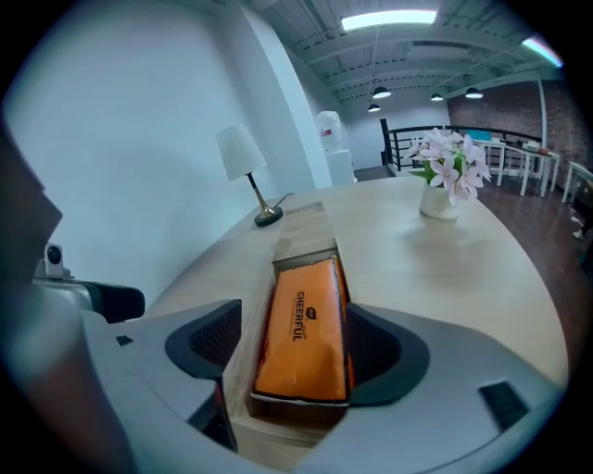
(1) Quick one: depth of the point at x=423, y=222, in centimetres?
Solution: 26.1 centimetres
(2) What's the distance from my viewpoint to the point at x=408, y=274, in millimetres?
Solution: 191 millimetres
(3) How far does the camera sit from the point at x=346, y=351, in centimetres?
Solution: 10.0 centimetres
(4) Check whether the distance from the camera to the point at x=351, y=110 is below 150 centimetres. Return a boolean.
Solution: False
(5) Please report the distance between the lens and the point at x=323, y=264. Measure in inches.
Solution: 6.8 inches
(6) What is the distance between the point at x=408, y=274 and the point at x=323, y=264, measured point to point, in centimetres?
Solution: 15.4 centimetres
